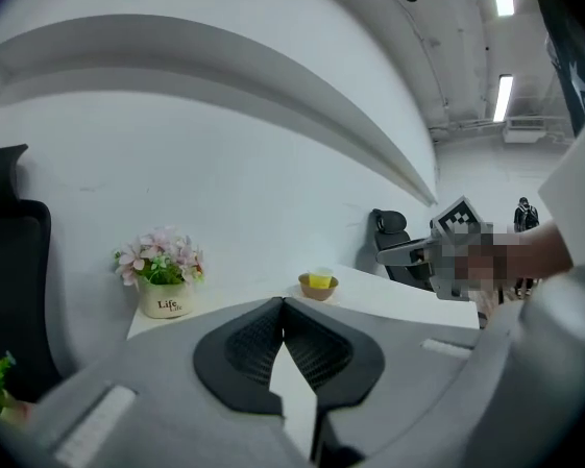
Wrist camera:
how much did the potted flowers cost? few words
Can't tell from the photo

Find the depth of the spot at pixel (223, 236). Reply in plain English.
From the lens, the spot at pixel (223, 236) is about 43.8 cm away.

The point @ (319, 284) and the spot at pixel (362, 239): which of them is farther from the lens? Reply in plain English.
From the camera's viewpoint, the farther of the point @ (319, 284) and the spot at pixel (362, 239) is the spot at pixel (362, 239).

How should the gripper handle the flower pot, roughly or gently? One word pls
Gently

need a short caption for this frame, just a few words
Gripper facing a white table with flowers and a bowl

